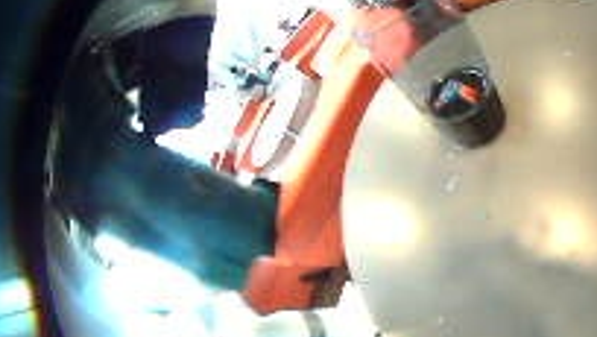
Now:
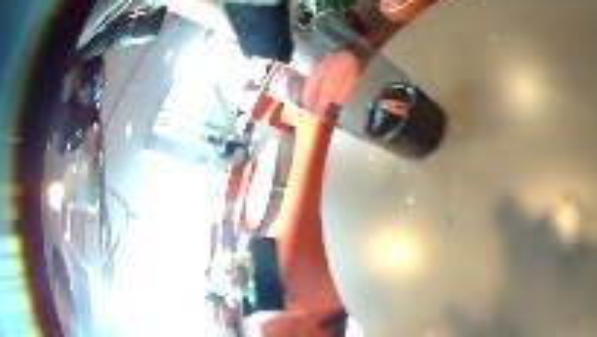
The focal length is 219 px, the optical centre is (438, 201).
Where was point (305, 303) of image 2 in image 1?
[295, 254]
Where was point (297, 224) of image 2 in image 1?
[306, 174]
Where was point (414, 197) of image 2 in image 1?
[455, 185]
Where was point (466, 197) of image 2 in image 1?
[509, 201]
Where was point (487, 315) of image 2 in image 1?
[501, 314]
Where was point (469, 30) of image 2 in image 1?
[544, 38]
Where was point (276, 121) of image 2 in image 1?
[304, 66]
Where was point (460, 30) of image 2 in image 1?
[535, 35]
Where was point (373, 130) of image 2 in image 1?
[435, 107]
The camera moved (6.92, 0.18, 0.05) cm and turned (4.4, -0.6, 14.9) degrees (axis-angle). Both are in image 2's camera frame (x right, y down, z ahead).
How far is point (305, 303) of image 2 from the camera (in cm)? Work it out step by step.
In image 1: (295, 254)
Lens distortion: too large to triangulate
Depth by eye ≈ 100.2 cm
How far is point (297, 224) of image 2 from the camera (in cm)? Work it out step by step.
In image 1: (306, 174)
Lens distortion: too large to triangulate
Depth by eye ≈ 87.2 cm
